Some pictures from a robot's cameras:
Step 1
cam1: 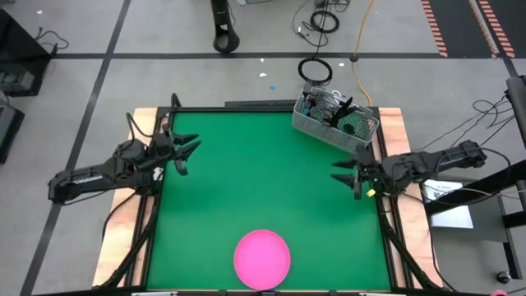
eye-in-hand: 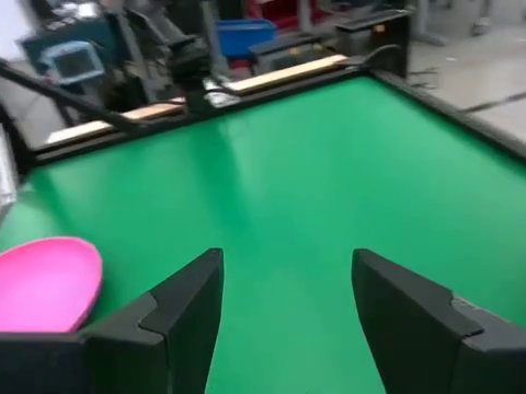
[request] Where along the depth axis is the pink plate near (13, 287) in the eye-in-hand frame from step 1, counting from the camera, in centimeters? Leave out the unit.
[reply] 41.5
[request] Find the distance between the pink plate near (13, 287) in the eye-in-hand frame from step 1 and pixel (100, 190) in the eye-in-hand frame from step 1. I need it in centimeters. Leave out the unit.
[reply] 20.4
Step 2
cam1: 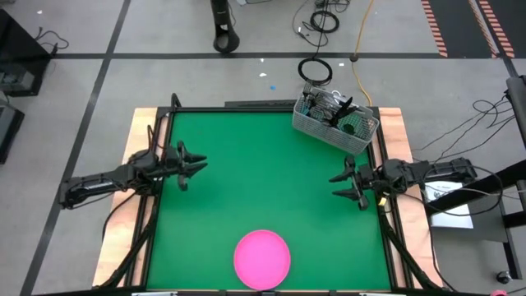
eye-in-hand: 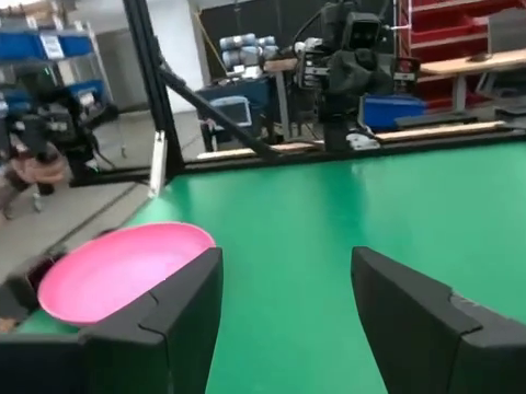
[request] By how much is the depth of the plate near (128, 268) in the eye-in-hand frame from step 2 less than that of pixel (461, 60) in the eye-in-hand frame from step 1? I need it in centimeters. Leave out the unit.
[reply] 250.3
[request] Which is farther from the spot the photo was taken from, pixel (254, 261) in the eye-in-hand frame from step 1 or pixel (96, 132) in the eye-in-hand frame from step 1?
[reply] pixel (96, 132) in the eye-in-hand frame from step 1
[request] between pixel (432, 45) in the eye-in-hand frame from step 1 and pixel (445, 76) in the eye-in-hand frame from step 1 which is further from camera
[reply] pixel (432, 45) in the eye-in-hand frame from step 1
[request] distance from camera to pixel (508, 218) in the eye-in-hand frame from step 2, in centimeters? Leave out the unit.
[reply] 43.6
